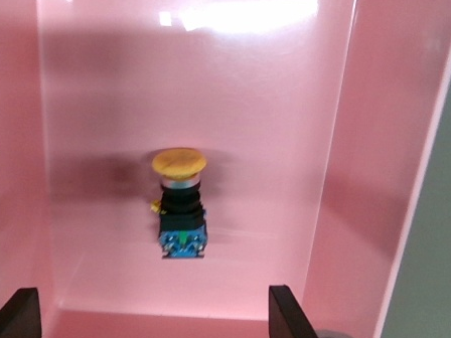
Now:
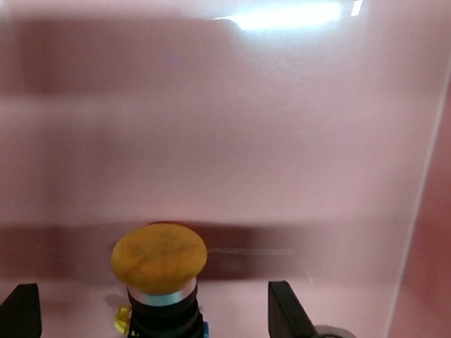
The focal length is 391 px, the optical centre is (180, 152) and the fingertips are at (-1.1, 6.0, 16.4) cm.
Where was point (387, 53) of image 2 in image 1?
[310, 49]
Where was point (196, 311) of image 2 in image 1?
[199, 199]
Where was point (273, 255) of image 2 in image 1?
[244, 175]
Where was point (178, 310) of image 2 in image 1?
[190, 192]
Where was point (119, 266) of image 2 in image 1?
[157, 166]
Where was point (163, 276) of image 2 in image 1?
[182, 169]
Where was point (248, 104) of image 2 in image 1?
[229, 78]
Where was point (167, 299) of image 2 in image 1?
[184, 184]
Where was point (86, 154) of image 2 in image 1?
[135, 109]
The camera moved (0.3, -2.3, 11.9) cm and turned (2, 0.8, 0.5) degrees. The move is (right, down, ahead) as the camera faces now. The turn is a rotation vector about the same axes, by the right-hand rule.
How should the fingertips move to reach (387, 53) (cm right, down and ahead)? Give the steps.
Same point in image 1: (310, 49)
Lens distortion: small
Without the rotation = (310, 49) rotated by (-2, -0.8, -0.5) degrees = (302, 63)
Parallax in x = 302 - 387 = -85 px
Pixels from centre = 302 - 180 = 122 px
Depth = (focal length * move right - pixels from centre * move ahead) / parallax = (391 * 0.3 - 122 * 11.9) / (-85) = (117.3 - 1451.8) / (-85) = -1334.5 / (-85) = 15.7 cm
Right of the camera = (x - centre x) * depth / focal length = (387 - 180) * 15.7 / 391 = 8.3 cm
Down from the camera = (y - centre y) * depth / focal length = (53 - 152) * 15.7 / 391 = -4.0 cm
Offset = (right, down, depth) - fingertips = (8.3, -4.0, 15.7) - (-1.1, 6.0, 16.4) = (9.4, -10.0, -0.7) cm
If I closed now, would that point be between the fingertips? no
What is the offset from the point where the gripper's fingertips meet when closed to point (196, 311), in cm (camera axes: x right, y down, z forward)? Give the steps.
Same point in image 1: (199, 199)
Lens distortion: small
Without the rotation = (199, 199) rotated by (-2, -0.8, -0.5) degrees = (194, 213)
Parallax in y = 213 - 311 = -98 px
Pixels from centre = 213 - 152 = 61 px
Depth = (focal length * move down - pixels from centre * move ahead) / parallax = (391 * (-2.3) - 61 * 11.9) / (-98) = (-899.3 - 725.9) / (-98) = -1625.2 / (-98) = 16.6 cm
Right of the camera = (x - centre x) * depth / focal length = (196 - 180) * 16.6 / 391 = 0.7 cm
Down from the camera = (y - centre y) * depth / focal length = (311 - 152) * 16.6 / 391 = 6.8 cm
Offset = (right, down, depth) - fingertips = (0.7, 6.8, 16.6) - (-1.1, 6.0, 16.4) = (1.8, 0.8, 0.2) cm
If I closed now, would that point be between the fingertips? yes
